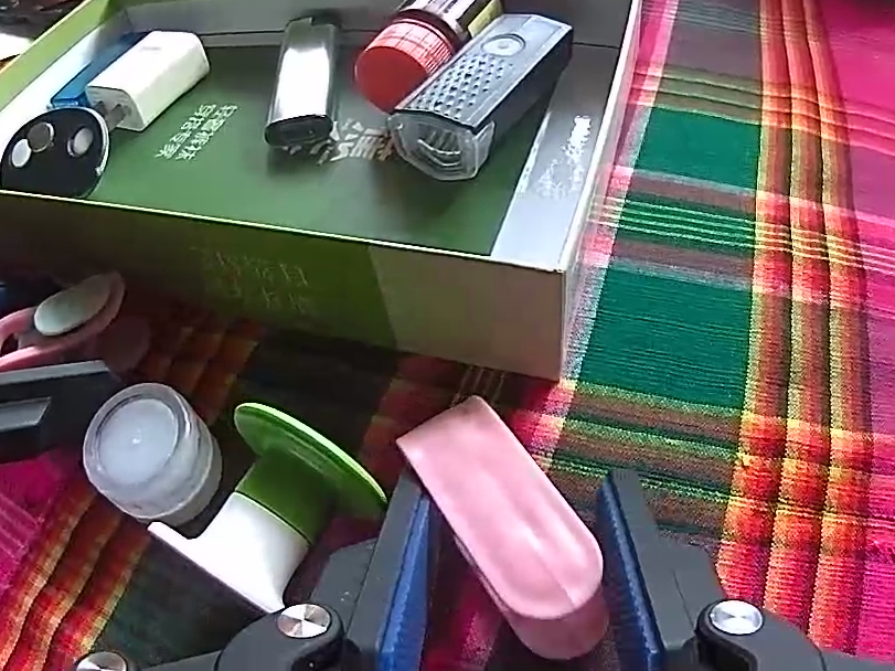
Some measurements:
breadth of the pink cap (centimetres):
2
